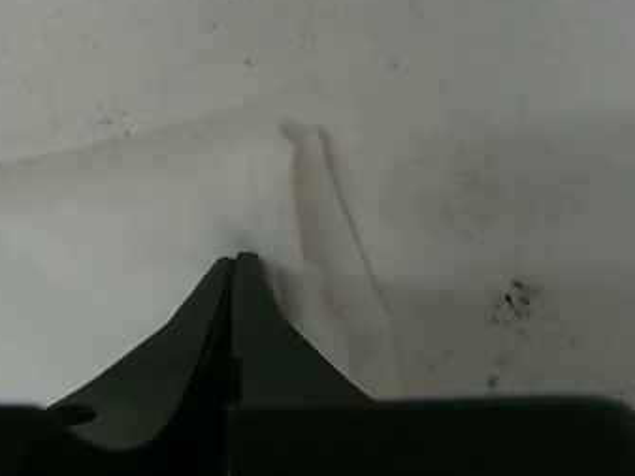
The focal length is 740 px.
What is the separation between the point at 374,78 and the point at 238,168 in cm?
3.9

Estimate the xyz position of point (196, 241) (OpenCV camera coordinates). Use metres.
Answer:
(-0.030, 0.001, 0.182)

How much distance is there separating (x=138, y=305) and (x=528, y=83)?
0.384 ft

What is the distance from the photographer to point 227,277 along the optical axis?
13.2 cm

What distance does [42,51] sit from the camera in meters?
0.205

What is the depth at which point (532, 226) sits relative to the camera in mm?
142

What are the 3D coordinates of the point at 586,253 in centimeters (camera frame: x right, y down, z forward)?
(4.8, 0.2, 13.7)

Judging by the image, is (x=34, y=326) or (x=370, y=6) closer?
(x=370, y=6)

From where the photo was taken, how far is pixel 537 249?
0.466 ft

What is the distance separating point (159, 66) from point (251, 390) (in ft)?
0.395

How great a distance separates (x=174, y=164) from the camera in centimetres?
18.4

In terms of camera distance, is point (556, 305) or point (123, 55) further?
point (123, 55)

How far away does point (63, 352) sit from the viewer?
0.730 ft

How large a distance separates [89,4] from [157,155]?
0.152 feet

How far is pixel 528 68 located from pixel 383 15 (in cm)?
3.1

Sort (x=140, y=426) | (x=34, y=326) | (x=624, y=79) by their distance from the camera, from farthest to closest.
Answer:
(x=34, y=326), (x=624, y=79), (x=140, y=426)

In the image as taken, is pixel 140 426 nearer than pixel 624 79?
Yes

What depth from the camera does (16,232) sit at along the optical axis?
0.218 metres

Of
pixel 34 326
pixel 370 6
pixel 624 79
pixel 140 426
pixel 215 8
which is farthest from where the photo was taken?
pixel 34 326

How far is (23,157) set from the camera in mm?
218

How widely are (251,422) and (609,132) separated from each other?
4.47 inches

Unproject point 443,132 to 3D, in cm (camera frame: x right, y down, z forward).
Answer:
(2.5, -2.1, 14.7)

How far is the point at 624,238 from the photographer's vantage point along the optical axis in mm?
134
